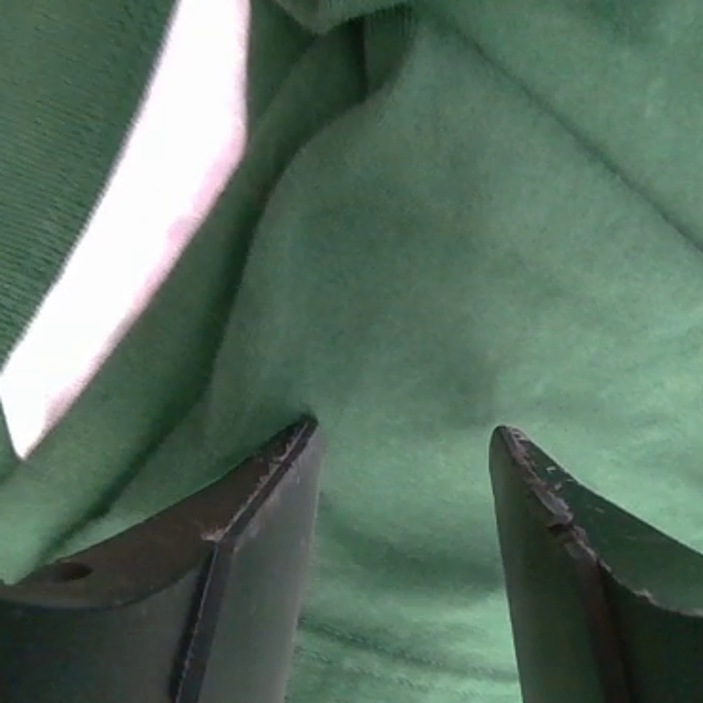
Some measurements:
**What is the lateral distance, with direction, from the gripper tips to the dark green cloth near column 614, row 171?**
Right: 4.2 cm

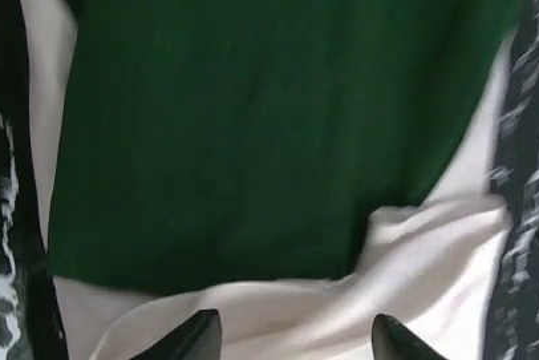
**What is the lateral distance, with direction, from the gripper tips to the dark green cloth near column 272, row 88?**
Left: 1.2 cm

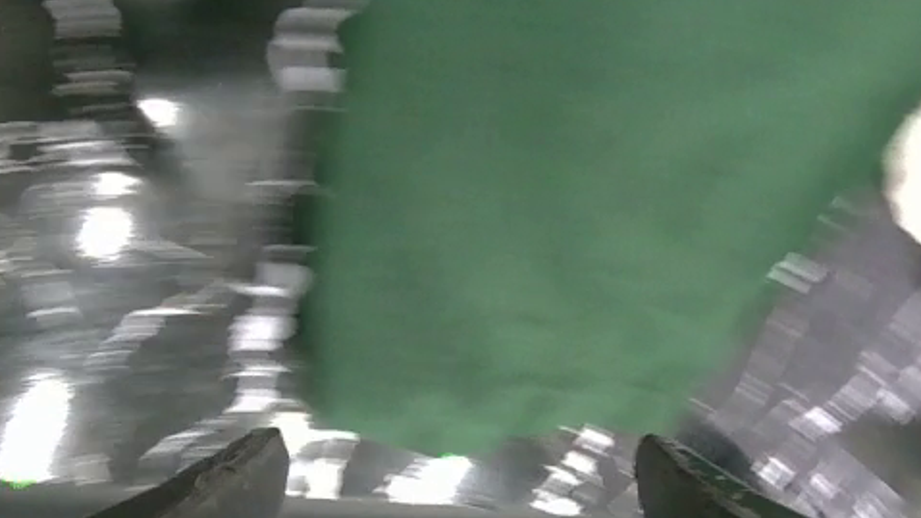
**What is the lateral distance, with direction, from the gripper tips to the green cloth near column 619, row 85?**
Right: 4.2 cm

